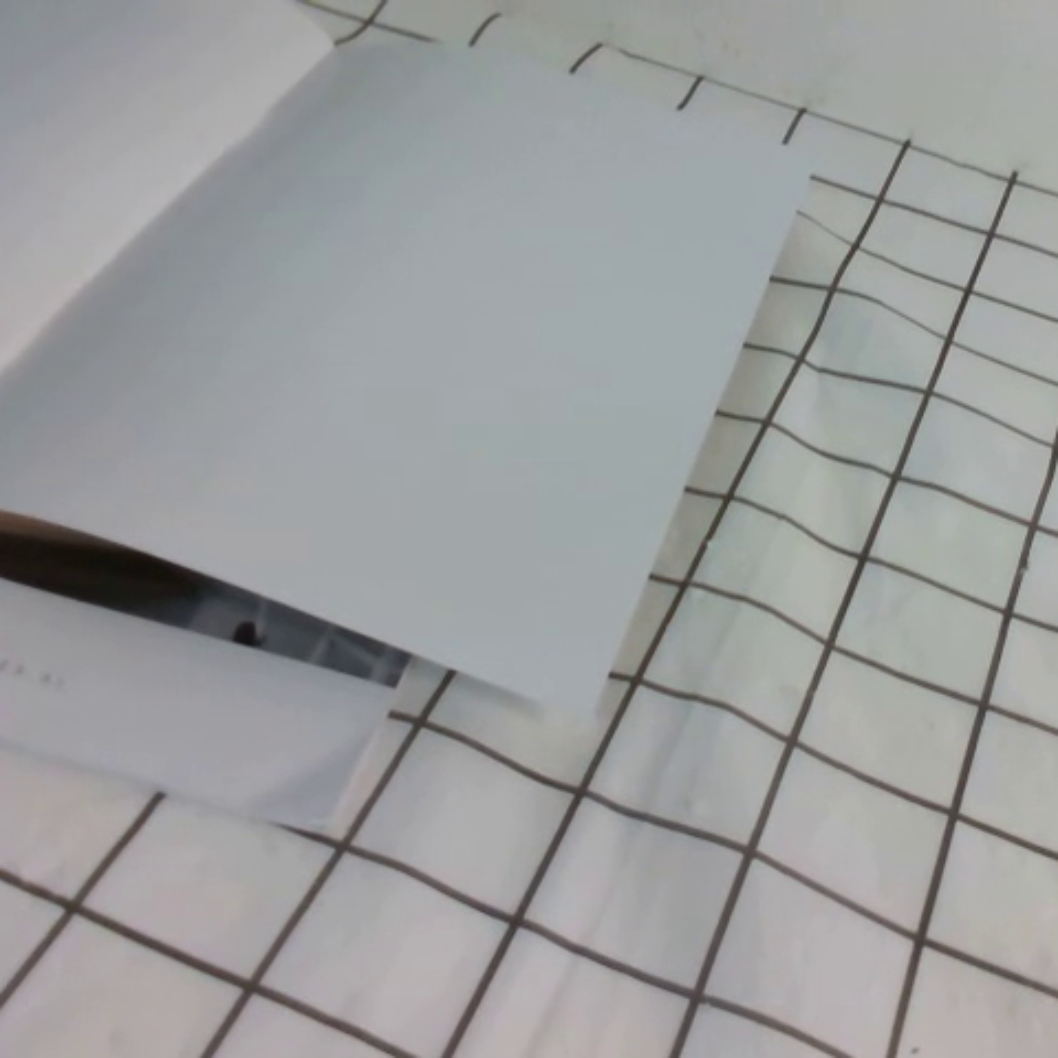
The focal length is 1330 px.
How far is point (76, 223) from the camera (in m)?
0.442
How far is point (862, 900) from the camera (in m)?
0.342
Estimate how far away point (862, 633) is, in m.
0.399
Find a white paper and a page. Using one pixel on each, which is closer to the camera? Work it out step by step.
White paper: pixel (212, 721), depth ≈ 34.4 cm
Page: pixel (400, 397), depth ≈ 40.5 cm
Compare the depths: 34.4 < 40.5
Closer: white paper
